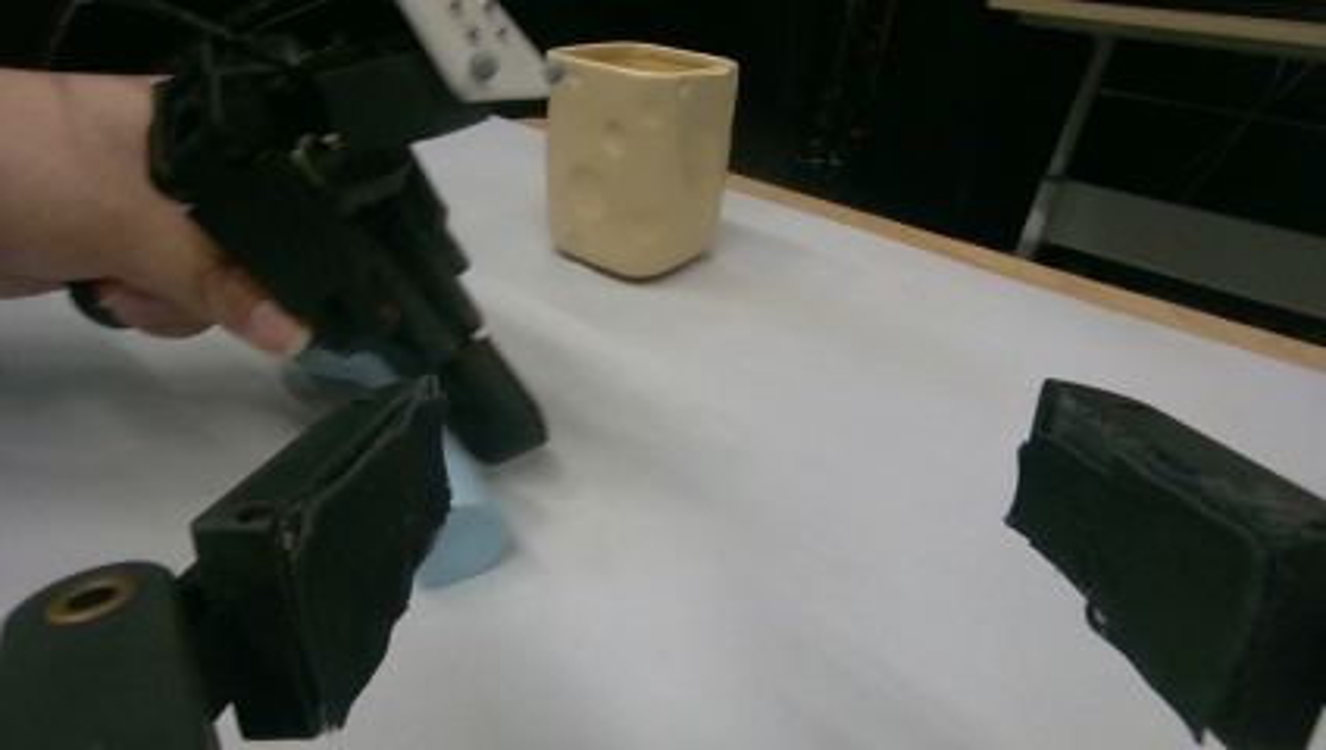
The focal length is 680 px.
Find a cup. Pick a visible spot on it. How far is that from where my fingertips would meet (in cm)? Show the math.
Where the fingertips would meet: pixel (715, 414), depth ≈ 11.2 cm
Cup: pixel (642, 101), depth ≈ 32.4 cm
Ahead = object depth - fingertip depth = 32.4 - 11.2 = 21.2 cm
Right of the fingertips ≈ -1.8 cm
Down from the fingertips ≈ -13.7 cm
Total distance = sqrt(ahead^2 + right^2 + down^2) = sqrt(21.2^2 + (-1.8)^2 + (-13.7)^2) = 25.3 cm
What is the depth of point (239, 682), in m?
0.07
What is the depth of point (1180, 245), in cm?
144.1
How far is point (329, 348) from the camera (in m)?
0.19
